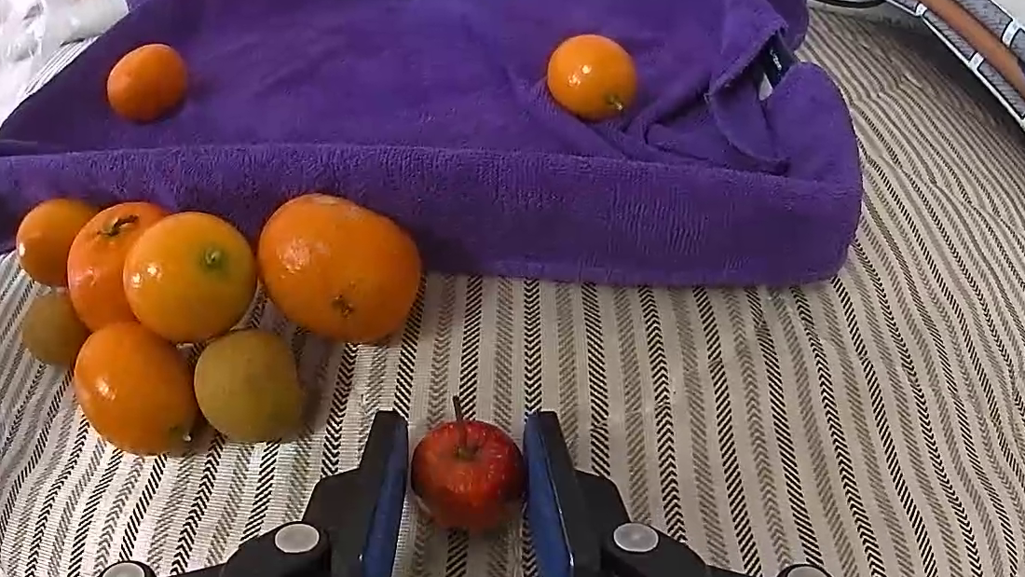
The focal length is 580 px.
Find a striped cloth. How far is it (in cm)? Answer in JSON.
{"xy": [953, 365], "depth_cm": 12.7}
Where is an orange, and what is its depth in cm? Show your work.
Pixel: (342, 268)
Endpoints: (260, 235), (413, 303)
Size in pixels = sqrt((413 - 260)^2 + (303 - 235)^2) = 167 px
Physical size ≈ 4.1 cm
Distance = focal length * physical size / size in pixels = 580 * 4.1 / 167 = 14.2 cm
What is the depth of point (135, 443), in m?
0.123
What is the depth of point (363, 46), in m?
0.260
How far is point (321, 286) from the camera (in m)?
0.130
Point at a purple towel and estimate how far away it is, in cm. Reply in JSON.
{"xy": [378, 71], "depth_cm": 24.1}
